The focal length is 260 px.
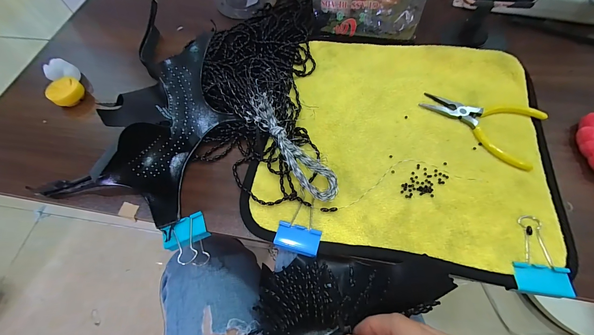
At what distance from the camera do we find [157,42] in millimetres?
385

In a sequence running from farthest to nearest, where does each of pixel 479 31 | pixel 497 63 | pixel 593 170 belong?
1. pixel 479 31
2. pixel 497 63
3. pixel 593 170

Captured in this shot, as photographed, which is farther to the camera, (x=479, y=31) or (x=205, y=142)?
(x=479, y=31)

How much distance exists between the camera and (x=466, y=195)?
0.799 feet

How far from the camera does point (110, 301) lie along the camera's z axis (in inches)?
30.24

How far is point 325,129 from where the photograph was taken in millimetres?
289

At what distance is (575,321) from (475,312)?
0.739 feet

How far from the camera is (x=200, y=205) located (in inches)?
10.31

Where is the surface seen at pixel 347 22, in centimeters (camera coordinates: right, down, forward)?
(6.4, -18.3, 33.3)

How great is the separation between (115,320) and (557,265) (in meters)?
0.97

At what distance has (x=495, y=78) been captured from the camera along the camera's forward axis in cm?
30.4

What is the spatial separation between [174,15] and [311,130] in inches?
11.30

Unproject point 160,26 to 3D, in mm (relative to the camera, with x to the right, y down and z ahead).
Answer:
(-199, -205, 384)

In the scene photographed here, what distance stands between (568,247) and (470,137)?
0.395ft

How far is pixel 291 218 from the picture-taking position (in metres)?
0.25

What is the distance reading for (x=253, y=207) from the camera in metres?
0.25

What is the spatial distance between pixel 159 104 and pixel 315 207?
19.3 cm

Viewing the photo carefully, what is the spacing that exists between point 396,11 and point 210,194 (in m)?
0.30

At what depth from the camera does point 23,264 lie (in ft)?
2.66

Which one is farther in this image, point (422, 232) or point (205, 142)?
point (205, 142)

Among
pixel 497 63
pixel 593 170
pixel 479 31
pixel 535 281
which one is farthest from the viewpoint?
pixel 479 31

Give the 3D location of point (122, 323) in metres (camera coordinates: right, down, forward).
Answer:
(-0.496, 0.442, 0.749)

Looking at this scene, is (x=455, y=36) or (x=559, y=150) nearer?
(x=559, y=150)
